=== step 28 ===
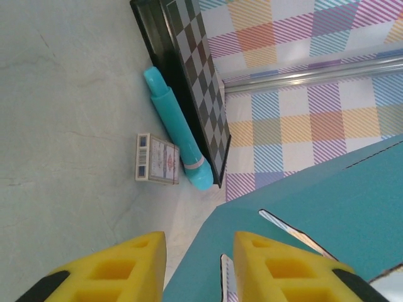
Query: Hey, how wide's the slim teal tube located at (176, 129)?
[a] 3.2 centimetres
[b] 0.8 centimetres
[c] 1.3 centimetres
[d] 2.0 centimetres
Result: [a] 3.2 centimetres
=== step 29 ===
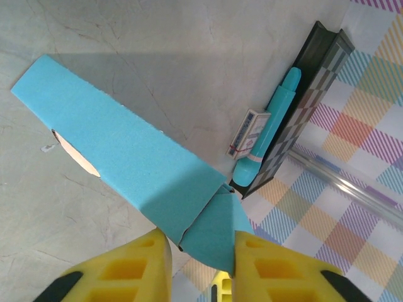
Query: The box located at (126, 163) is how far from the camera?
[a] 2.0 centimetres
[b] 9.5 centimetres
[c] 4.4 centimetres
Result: [b] 9.5 centimetres
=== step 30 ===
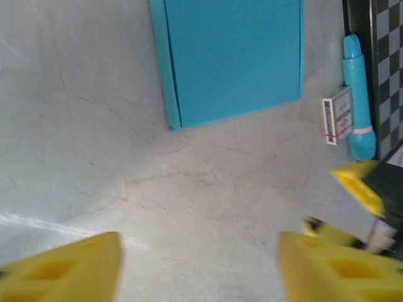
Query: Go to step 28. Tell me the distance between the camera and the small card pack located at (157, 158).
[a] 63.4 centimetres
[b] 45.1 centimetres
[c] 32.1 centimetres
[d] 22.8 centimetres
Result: [c] 32.1 centimetres
